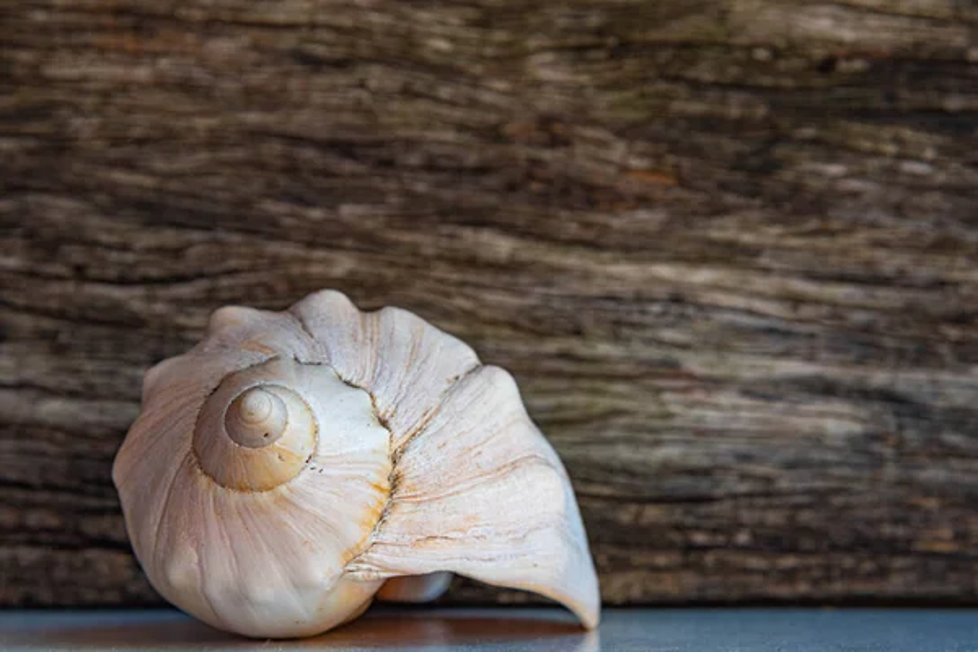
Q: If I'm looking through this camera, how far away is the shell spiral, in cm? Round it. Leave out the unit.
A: 35
